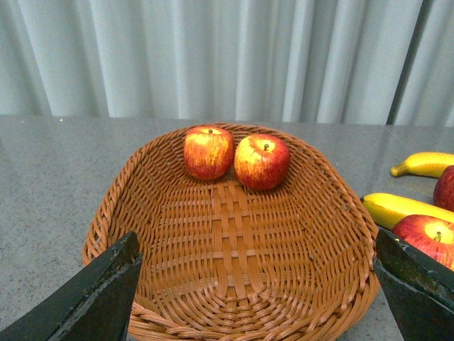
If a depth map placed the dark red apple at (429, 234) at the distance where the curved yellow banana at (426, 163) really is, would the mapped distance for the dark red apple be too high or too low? Too high
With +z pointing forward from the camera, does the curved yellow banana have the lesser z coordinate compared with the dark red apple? No
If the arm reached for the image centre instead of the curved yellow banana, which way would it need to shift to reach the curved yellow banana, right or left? Right
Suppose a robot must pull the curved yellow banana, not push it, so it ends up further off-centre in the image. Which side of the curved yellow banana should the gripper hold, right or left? Right
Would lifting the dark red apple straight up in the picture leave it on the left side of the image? No
